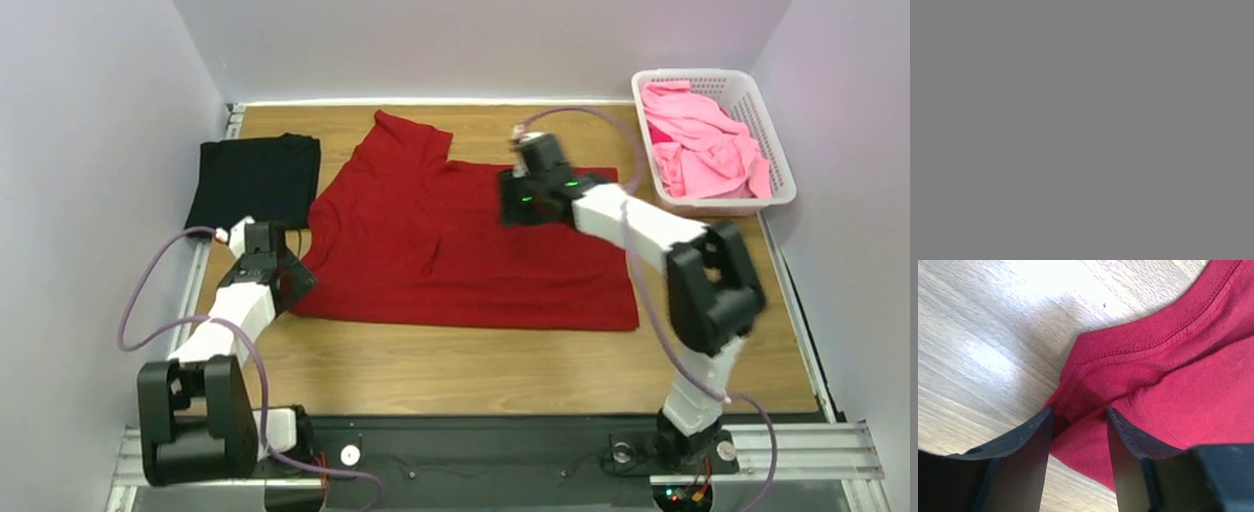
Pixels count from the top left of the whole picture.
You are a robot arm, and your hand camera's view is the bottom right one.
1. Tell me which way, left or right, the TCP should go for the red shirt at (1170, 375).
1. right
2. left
1. right
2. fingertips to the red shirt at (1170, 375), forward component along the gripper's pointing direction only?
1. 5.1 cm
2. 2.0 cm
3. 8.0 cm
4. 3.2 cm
2. 2.0 cm
